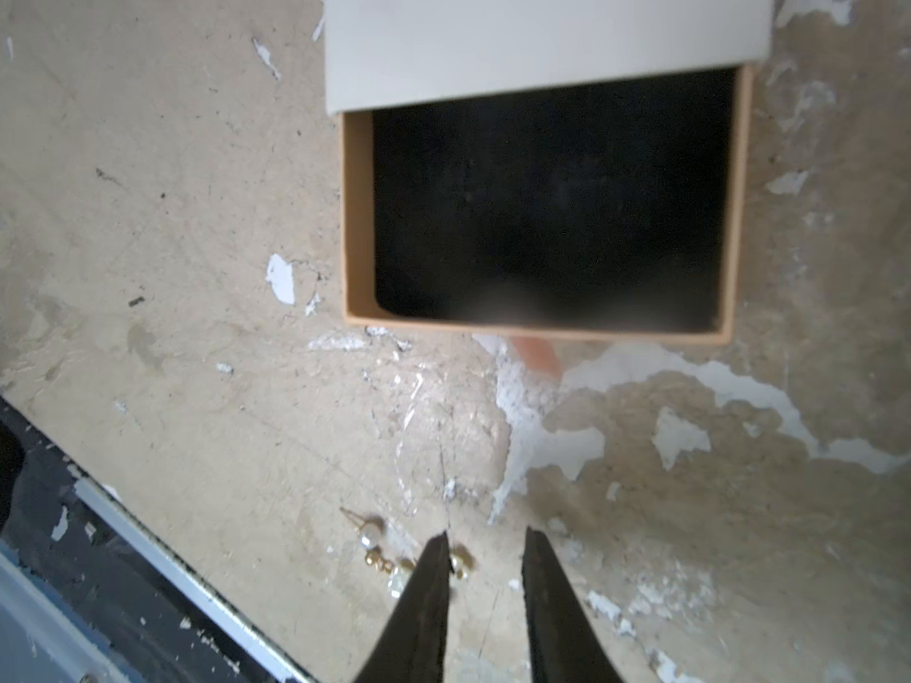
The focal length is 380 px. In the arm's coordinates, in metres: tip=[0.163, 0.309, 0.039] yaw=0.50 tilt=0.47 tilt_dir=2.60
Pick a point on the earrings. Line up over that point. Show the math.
Earrings: pixel (370, 535)
Going straight down, the gripper lands at: (509, 499)
Error right in the image: about -0.050 m
Error up in the image: about -0.016 m
Image right, in the arm's axes = (cos(yaw), sin(yaw)) = (cos(0.50), sin(0.50)) = (0.878, 0.479)
Image up, in the arm's axes = (-sin(yaw), cos(yaw)) = (-0.479, 0.878)
Move = error right * image right + error up * image up = -0.050 * (0.878, 0.479) + (-0.016) * (-0.479, 0.878) = (-0.036, -0.038) m
New position = tip + move = (0.163, 0.309) + (-0.036, -0.038) = (0.127, 0.271) m
Distance to move = sqrt((-0.036)^2 + (-0.038)^2) = 0.052 m
Lined up to begin with (within 0.02 m)? 0.052 >= 0.02, so no
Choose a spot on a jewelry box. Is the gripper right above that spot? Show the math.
Jewelry box: pixel (549, 53)
Going straight down, the gripper lands at: (509, 499)
Error right in the image: about 0.014 m
Error up in the image: about 0.105 m
Image right, in the arm's axes = (cos(yaw), sin(yaw)) = (cos(0.50), sin(0.50)) = (0.878, 0.479)
Image up, in the arm's axes = (-sin(yaw), cos(yaw)) = (-0.479, 0.878)
Move = error right * image right + error up * image up = 0.014 * (0.878, 0.479) + 0.105 * (-0.479, 0.878) = (-0.038, 0.099) m
New position = tip + move = (0.163, 0.309) + (-0.038, 0.099) = (0.125, 0.408) m
Distance to move = sqrt((-0.038)^2 + 0.099^2) = 0.106 m
Lined up (within 0.02 m)? 0.106 >= 0.02, so no
